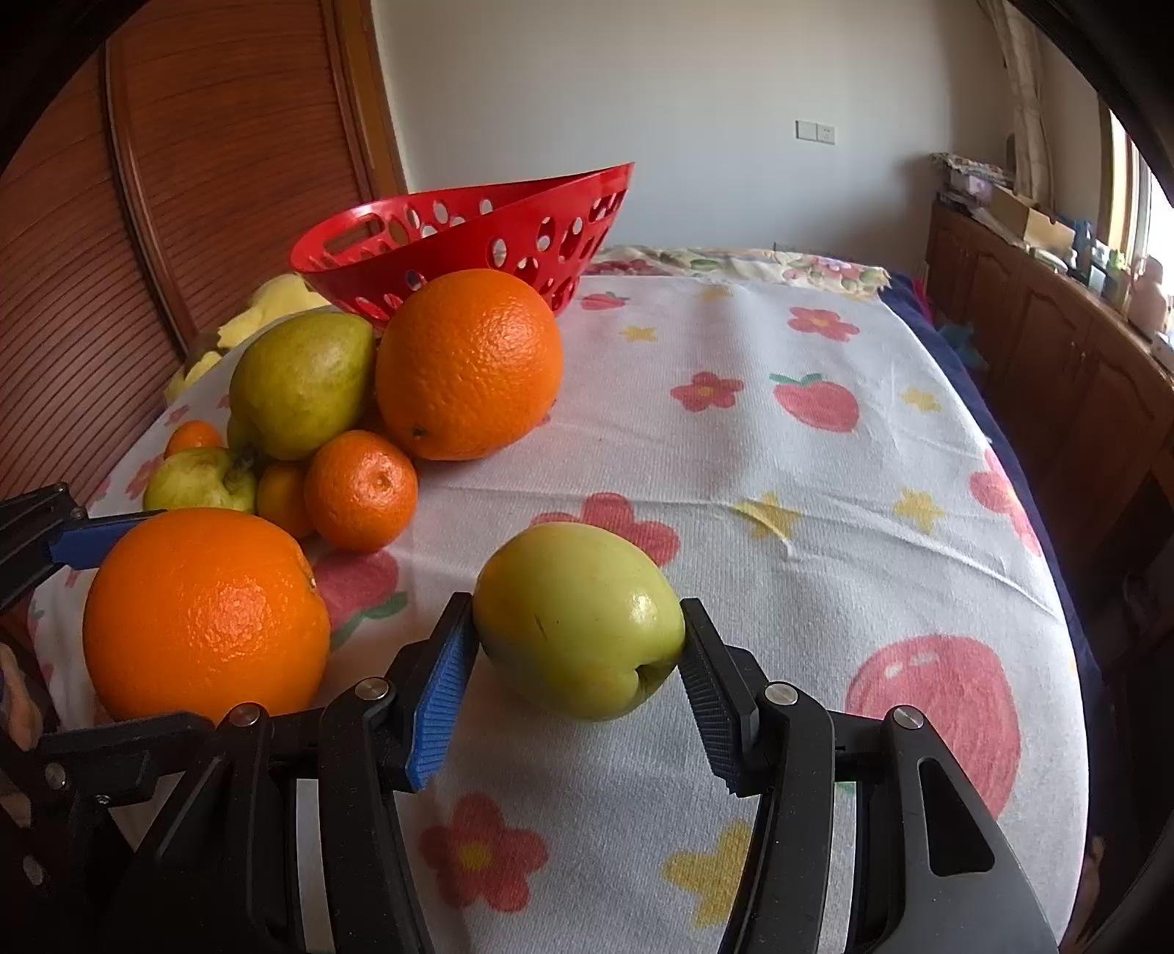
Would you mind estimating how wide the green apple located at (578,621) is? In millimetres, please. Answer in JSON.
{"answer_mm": 44}
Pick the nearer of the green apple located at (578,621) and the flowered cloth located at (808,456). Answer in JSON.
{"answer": "green apple"}
